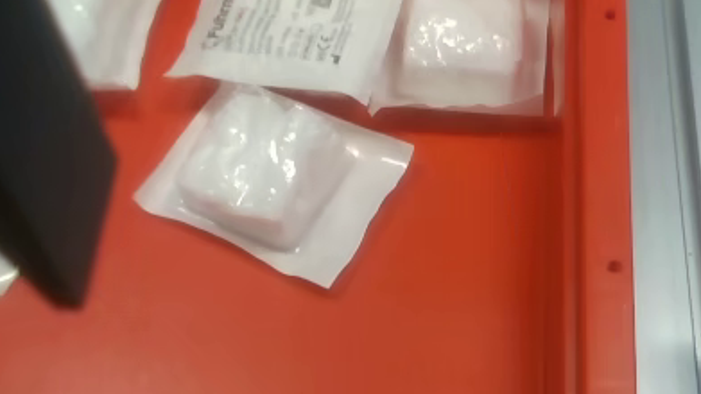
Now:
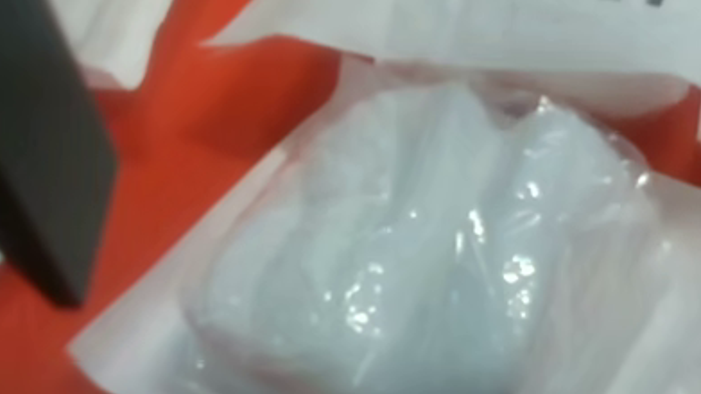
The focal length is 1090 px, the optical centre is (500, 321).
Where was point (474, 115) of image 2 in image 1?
[272, 109]
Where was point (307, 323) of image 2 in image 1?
[220, 185]
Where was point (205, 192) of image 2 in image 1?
[171, 132]
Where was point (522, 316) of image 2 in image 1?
[289, 181]
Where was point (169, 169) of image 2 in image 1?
[155, 123]
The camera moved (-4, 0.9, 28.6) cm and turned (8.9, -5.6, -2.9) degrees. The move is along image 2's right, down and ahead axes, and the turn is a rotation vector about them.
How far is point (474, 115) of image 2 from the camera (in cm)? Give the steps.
In image 1: (272, 109)
Lens distortion: small
Without the rotation = (272, 109) rotated by (-8.9, 5.6, 2.9) degrees = (391, 275)
Disparity in y = 275 − 115 = 160 px
Pixels from centre = 275 − 321 = -46 px
Depth = (focal length × move down − pixels from centre × move ahead) / disparity = (1090 × 0.9 − (-46) × 28.6) / 160 = (981 − (-1315.6)) / 160 = 2296.6 / 160 = 14.4 cm
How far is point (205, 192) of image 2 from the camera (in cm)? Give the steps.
In image 1: (171, 132)
Lens distortion: small
Without the rotation = (171, 132) rotated by (-8.9, 5.6, 2.9) degrees = (294, 293)
Disparity in y = 293 − 192 = 101 px
Pixels from centre = 293 − 321 = -28 px
Depth = (focal length × move down − pixels from centre × move ahead) / disparity = (1090 × 0.9 − (-28) × 28.6) / 101 = (981 − (-800.8)) / 101 = 1781.8 / 101 = 17.6 cm
